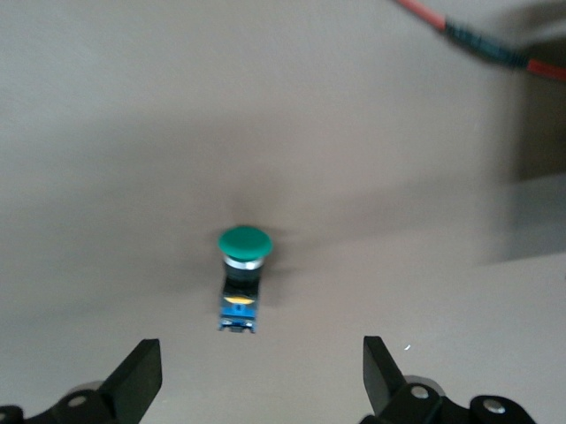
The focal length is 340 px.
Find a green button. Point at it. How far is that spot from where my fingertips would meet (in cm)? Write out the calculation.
Where the fingertips would meet: pixel (264, 345), depth ≈ 16.4 cm
Green button: pixel (242, 243), depth ≈ 24.4 cm
Forward = object depth - fingertip depth = 24.4 - 16.4 = 8.0 cm
Right of the fingertips ≈ -2.0 cm
Down from the fingertips ≈ -4.3 cm
Total distance = √(forward² + right² + down²) = √(8.0² + (-2.0)² + (-4.3)²) = 9.3 cm
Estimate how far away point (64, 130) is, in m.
0.23
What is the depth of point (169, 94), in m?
0.22
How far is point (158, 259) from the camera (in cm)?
27.4
